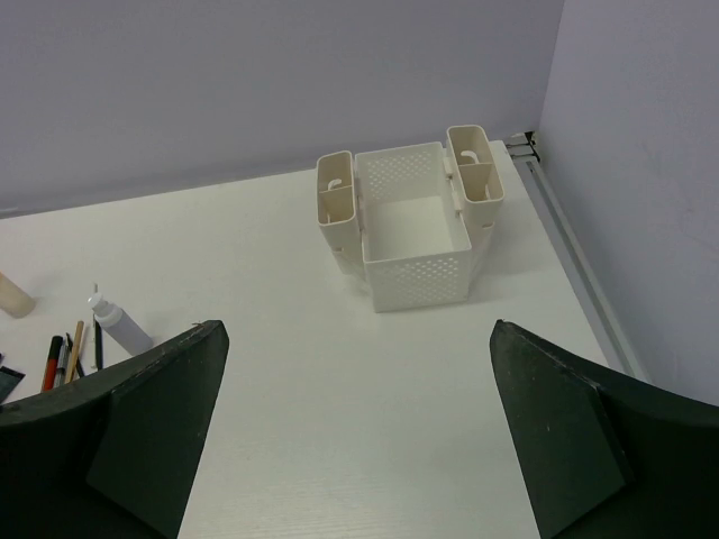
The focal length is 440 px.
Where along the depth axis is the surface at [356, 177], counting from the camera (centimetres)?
The surface at [356, 177] has a depth from the camera of 55.7 cm.
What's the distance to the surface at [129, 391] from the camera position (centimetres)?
The distance from the camera to the surface at [129, 391] comes out to 8.9 cm.
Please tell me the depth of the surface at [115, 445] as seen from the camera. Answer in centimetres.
The range from the camera to the surface at [115, 445] is 8.3 cm.
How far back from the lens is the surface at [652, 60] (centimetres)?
In camera coordinates, the surface at [652, 60] has a depth of 44.8 cm.
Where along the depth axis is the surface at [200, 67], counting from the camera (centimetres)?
Seen from the camera, the surface at [200, 67] lies at a depth of 64.8 cm.
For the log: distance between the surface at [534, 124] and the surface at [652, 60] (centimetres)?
The surface at [652, 60] lies at a distance from the surface at [534, 124] of about 31.2 cm.
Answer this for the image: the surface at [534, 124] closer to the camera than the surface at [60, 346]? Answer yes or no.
No
